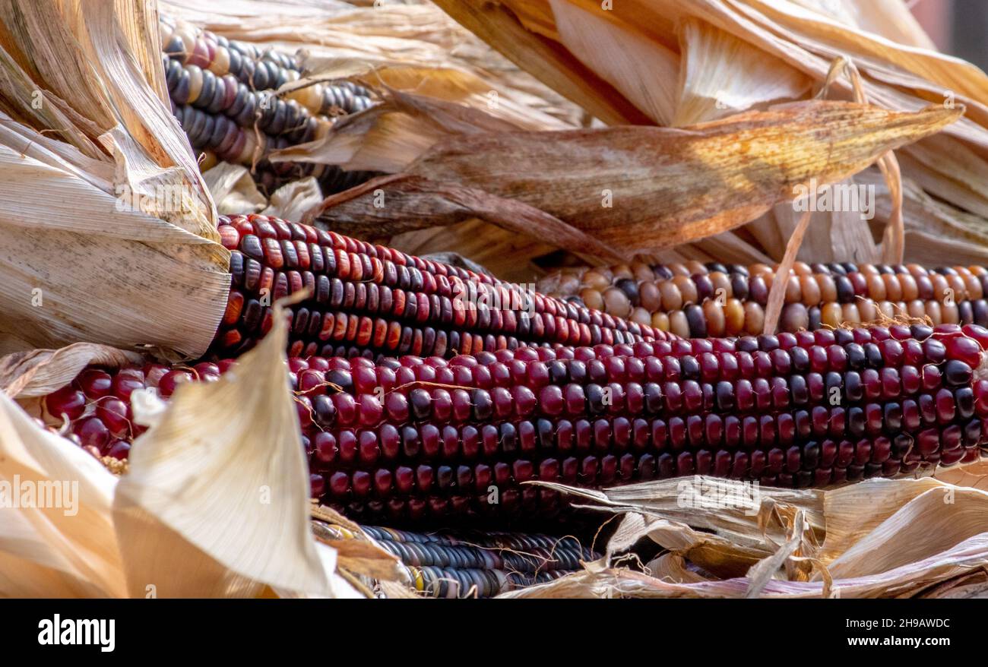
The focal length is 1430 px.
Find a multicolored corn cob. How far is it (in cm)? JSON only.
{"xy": [385, 298], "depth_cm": 32.6}
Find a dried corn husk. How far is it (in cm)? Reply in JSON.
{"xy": [638, 174], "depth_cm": 37.9}
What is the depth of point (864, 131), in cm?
37.6
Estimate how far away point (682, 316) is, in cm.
38.3
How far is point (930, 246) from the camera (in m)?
0.439
